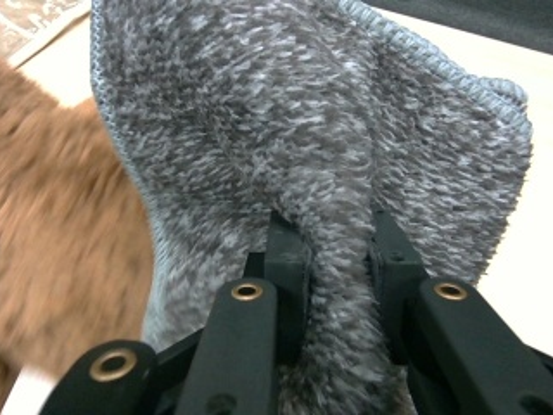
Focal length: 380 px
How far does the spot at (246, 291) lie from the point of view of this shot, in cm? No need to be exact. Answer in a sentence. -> Measured from the camera, the spot at (246, 291) is 7 cm away.
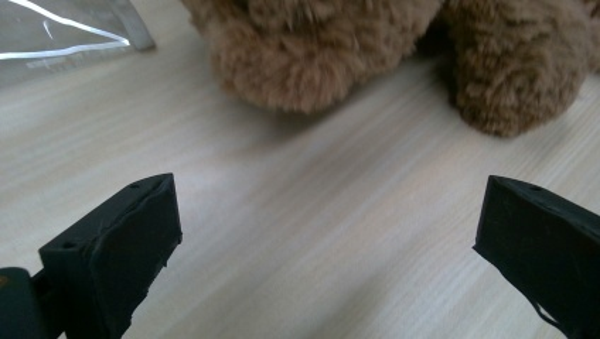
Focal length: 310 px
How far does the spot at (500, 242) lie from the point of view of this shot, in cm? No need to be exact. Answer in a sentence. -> Measured from the camera, the spot at (500, 242) is 8 cm away.
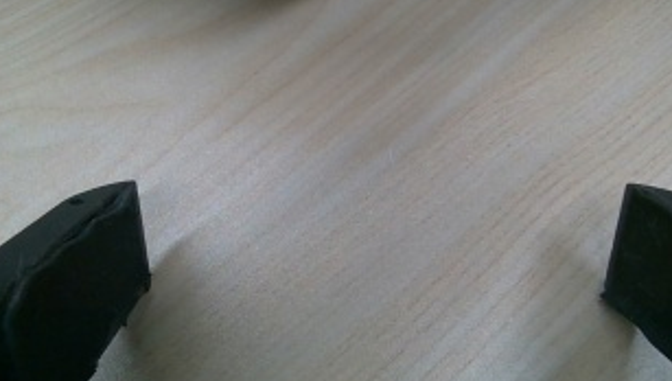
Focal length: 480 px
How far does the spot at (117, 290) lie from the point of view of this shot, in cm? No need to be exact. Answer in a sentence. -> Measured from the camera, the spot at (117, 290) is 8 cm away.
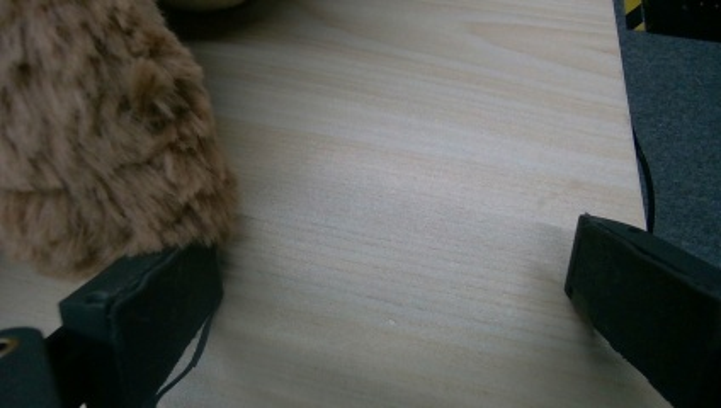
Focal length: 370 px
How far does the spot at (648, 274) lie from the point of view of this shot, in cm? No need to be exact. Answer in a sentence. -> Measured from the camera, the spot at (648, 274) is 7 cm away.
